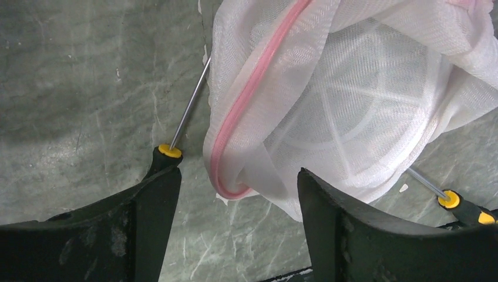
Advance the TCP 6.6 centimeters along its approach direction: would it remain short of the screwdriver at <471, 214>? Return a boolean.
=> false
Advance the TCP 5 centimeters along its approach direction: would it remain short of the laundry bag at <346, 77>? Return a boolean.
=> true
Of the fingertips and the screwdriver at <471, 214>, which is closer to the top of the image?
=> The fingertips are closer to the top edge than the screwdriver at <471, 214>.
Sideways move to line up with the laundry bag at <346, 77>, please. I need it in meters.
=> 0.074 meters right.
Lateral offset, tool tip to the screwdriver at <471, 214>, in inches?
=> It's 9.2 inches right.
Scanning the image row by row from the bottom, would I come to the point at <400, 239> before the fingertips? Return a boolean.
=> True.
